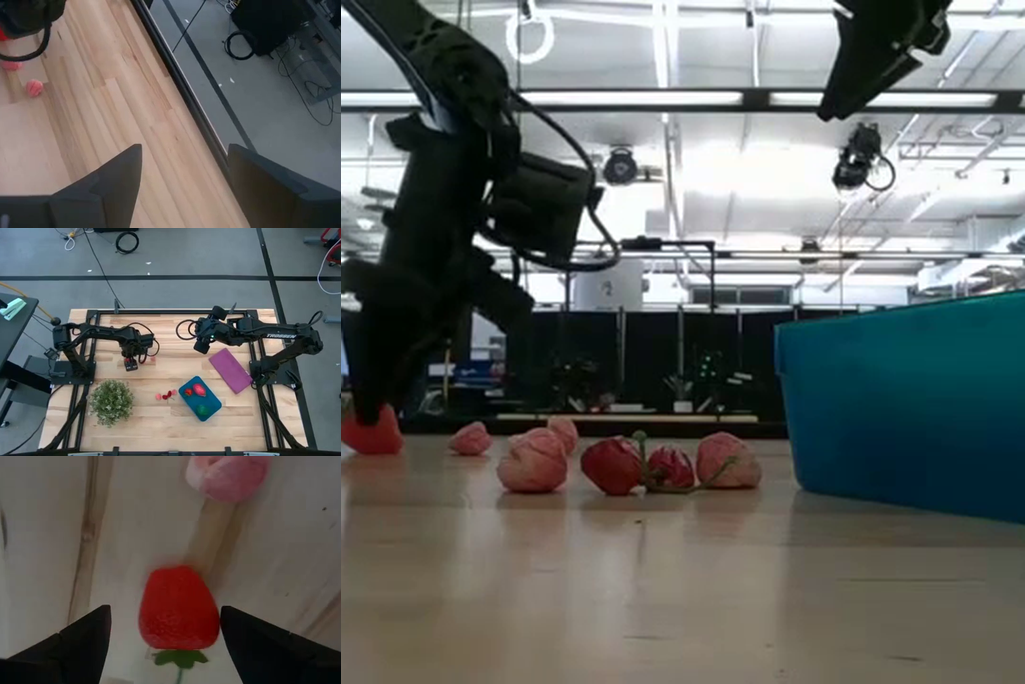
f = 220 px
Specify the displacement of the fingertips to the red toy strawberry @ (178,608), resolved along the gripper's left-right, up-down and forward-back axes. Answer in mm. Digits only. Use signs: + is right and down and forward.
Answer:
[5, -9, -8]
